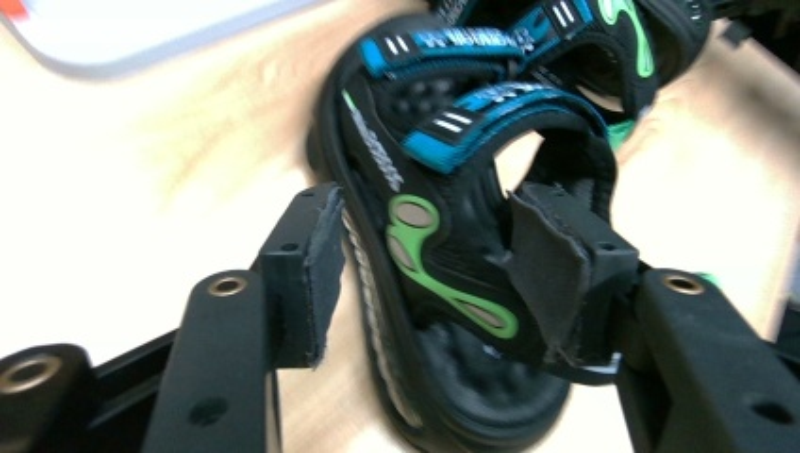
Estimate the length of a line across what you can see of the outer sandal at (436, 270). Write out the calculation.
Real span ≈ 15.9 cm
Edges: (401, 430), (490, 31)
Apparent span = √((490 − 401)² + (430 − 31)²) = 409 px
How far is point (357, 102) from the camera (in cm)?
15.4
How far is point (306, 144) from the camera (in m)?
0.189
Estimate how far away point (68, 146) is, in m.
0.157
